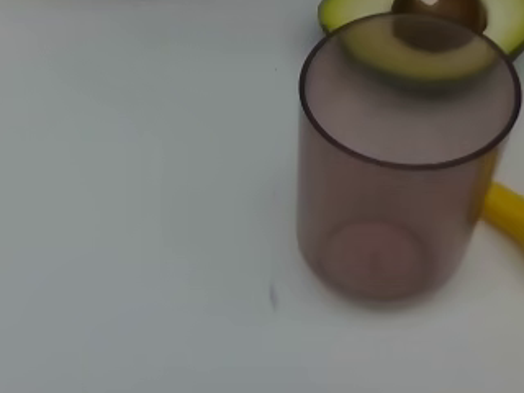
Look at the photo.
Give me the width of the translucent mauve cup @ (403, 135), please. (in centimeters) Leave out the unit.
6.0
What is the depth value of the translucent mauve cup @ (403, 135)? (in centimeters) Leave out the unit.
34.5
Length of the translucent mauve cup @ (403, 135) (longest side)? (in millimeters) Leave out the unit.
100
